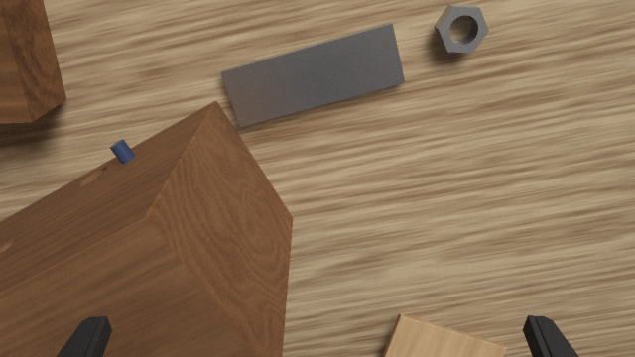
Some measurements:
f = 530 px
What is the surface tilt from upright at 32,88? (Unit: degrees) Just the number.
0
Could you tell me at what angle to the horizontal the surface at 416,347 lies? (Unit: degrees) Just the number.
15
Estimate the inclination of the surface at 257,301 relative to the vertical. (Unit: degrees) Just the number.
0
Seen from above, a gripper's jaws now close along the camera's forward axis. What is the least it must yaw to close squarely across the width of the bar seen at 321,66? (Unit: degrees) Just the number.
16
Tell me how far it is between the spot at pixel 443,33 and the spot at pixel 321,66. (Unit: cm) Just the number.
5.5
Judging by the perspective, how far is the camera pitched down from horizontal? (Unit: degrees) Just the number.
65
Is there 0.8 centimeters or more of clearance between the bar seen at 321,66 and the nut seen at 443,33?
yes
